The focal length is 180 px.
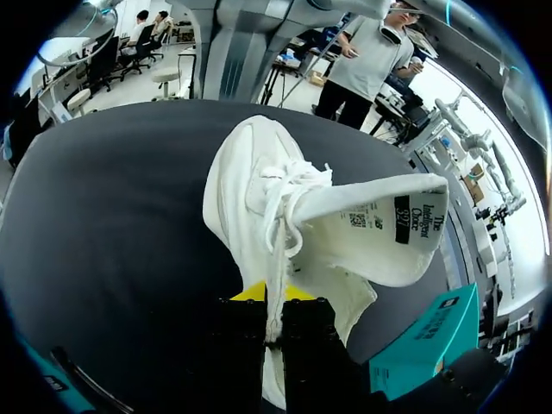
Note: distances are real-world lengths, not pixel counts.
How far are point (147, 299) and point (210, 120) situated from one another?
0.379 metres

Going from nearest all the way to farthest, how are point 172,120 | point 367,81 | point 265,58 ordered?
point 172,120
point 265,58
point 367,81

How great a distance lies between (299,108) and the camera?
2.116 meters

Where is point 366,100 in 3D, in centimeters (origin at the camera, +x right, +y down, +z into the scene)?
(61.4, -74.2, 94.0)

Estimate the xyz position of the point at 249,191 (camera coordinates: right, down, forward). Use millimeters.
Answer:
(-16, -13, 120)

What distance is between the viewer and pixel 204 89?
0.642 m

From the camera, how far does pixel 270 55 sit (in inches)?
22.36

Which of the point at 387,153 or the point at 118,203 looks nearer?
the point at 118,203

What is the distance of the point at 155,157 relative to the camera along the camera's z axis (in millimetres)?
276

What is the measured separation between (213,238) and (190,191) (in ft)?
0.292

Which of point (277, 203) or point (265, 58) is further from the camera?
point (265, 58)

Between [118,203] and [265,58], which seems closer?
[118,203]

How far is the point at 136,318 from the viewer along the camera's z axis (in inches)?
5.98

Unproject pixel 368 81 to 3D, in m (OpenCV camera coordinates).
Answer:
(0.609, -0.839, 0.835)

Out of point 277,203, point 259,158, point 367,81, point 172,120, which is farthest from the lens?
point 367,81

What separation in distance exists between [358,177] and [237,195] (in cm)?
39.9

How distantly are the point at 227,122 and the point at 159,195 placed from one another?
234mm

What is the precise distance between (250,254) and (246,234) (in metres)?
0.013

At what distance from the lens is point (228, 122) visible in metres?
0.379

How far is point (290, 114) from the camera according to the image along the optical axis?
48.2cm

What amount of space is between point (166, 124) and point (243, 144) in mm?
322

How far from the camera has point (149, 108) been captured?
338 millimetres

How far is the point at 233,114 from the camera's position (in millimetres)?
402
